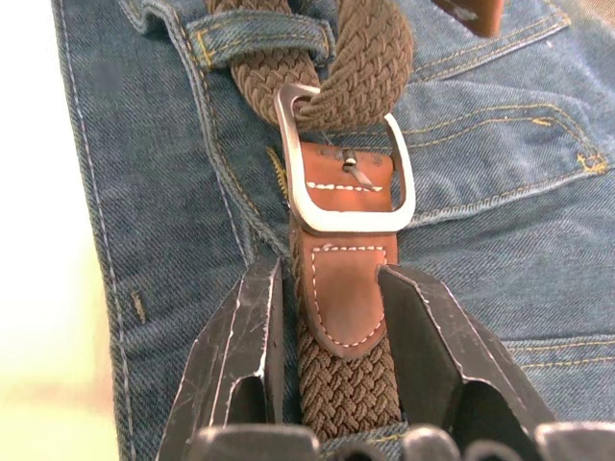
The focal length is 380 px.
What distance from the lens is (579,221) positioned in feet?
0.560

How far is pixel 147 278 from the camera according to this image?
0.113 m

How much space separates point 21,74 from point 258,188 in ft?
0.303

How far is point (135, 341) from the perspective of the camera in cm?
10.6

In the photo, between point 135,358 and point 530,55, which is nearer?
point 135,358

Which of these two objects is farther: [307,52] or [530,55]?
[530,55]

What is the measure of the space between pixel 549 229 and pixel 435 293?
11.8 cm

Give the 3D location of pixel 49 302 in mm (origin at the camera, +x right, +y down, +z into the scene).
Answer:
(-73, 20, 105)

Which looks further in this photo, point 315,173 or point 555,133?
point 555,133

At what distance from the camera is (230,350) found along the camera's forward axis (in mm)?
64

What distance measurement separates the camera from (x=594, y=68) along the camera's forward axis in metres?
0.227

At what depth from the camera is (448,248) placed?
145 mm

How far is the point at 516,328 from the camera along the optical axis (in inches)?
5.72

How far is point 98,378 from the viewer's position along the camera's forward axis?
4.00 inches

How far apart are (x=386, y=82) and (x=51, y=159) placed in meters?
0.109

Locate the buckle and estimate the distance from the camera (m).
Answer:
[346,187], 0.118 m

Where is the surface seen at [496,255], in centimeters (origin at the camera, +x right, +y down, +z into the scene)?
(7.5, 1.1, 15.1)

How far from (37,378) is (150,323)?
0.030 m
